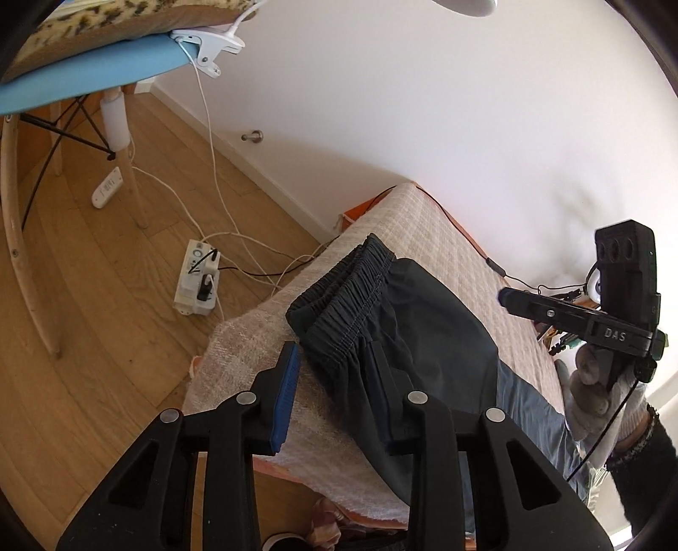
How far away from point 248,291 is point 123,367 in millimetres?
319

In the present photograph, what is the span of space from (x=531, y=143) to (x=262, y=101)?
784 mm

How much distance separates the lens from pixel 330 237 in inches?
31.38

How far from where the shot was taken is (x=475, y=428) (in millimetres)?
60

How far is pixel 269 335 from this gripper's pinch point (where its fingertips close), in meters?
0.038

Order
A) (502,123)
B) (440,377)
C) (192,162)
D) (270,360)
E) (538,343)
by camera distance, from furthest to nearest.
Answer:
1. (192,162)
2. (538,343)
3. (502,123)
4. (440,377)
5. (270,360)

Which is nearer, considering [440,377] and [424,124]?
[440,377]

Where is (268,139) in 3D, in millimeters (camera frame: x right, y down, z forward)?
(-207, -441, 711)

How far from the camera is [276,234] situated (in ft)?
2.349

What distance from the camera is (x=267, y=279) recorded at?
60.9 centimetres

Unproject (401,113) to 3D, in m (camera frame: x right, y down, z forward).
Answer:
(0.170, -0.427, 0.550)

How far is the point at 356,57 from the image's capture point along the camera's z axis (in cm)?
50.2

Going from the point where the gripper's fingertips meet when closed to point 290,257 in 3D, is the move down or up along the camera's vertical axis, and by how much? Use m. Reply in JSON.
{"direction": "up", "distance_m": 0.097}

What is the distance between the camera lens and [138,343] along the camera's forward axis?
34.9 centimetres

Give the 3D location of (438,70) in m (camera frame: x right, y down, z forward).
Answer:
(0.261, -0.524, 0.453)

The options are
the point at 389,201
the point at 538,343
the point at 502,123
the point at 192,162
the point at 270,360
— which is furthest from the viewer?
the point at 192,162

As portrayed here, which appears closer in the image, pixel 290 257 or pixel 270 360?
pixel 270 360

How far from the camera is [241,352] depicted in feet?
0.421

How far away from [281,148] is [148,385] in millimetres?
712

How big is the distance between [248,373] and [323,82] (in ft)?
2.445

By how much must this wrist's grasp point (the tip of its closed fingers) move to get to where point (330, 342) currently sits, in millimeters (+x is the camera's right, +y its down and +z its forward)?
(-2, -6, -11)

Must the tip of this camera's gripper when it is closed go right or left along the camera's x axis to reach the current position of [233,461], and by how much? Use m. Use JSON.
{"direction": "left", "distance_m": 0.024}

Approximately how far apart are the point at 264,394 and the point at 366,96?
0.716 metres

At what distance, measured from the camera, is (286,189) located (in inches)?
30.60

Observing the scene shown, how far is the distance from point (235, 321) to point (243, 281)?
450 mm

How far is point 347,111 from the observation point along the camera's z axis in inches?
23.38

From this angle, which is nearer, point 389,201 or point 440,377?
point 440,377
